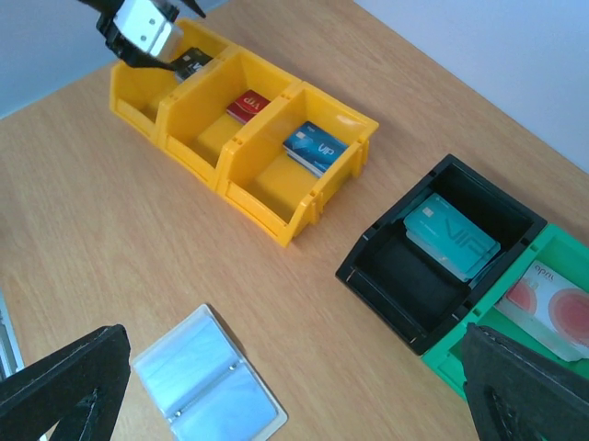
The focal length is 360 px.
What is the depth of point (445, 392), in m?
0.366
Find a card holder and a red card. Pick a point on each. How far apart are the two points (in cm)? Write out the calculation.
Card holder: at (212, 397), depth ≈ 38.1 cm
Red card: at (250, 103), depth ≈ 54.6 cm
Difference across the image ≈ 36.4 cm
Depth difference = 54.6 - 38.1 = 16.5 cm
Total distance = √(difference across the image² + depth difference²) = √(36.4² + 16.5²) = 40.0 cm
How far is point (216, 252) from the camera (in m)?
0.459
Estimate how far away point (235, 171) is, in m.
0.445
